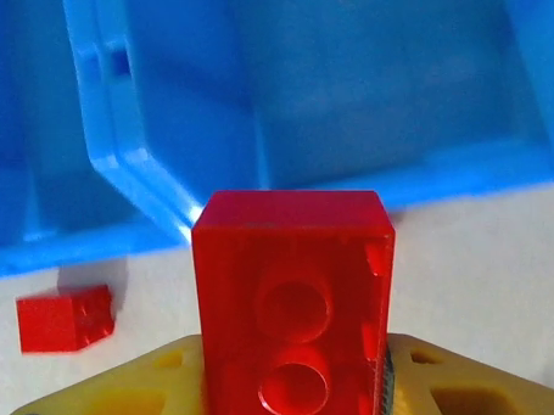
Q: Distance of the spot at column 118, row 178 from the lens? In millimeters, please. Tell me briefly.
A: Close to 166 mm.
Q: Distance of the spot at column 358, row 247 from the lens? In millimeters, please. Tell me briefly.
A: Close to 70 mm.
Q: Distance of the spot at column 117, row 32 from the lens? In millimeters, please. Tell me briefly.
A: Close to 154 mm.
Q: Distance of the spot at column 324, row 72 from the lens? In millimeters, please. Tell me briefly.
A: Close to 244 mm.
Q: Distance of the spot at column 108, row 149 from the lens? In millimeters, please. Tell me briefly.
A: Close to 158 mm.
